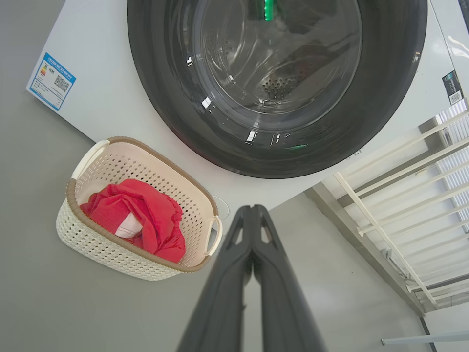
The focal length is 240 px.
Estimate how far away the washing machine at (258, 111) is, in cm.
52.6
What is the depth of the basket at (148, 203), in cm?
51.2
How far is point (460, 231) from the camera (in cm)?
200.3
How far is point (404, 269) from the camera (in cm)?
238.1
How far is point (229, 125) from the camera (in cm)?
51.9
